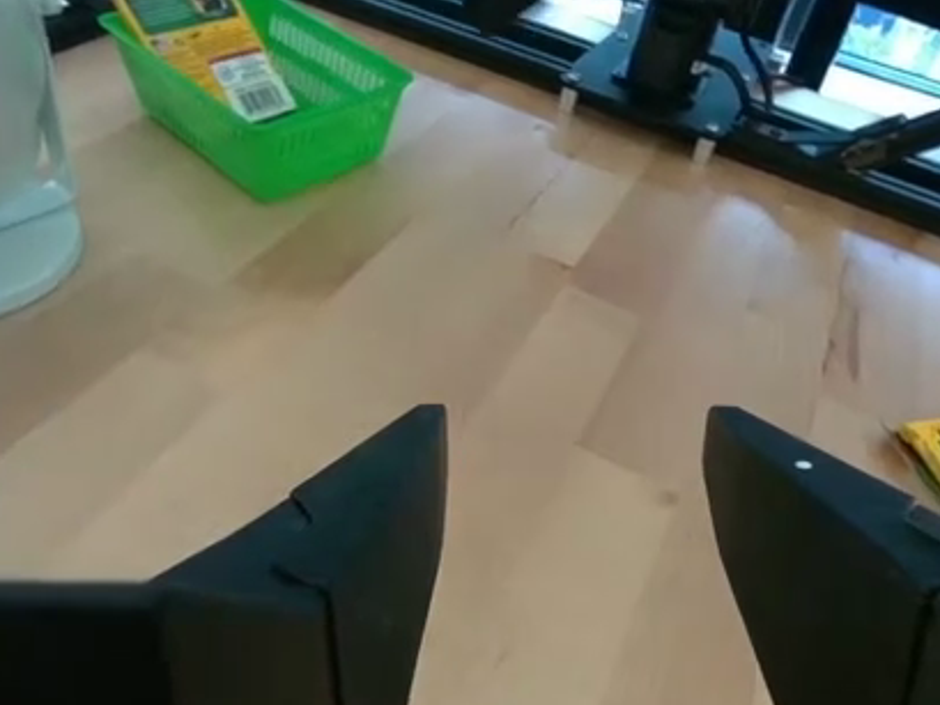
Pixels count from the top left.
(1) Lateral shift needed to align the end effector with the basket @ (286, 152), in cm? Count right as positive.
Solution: -12.8
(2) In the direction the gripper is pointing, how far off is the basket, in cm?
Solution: 30.2
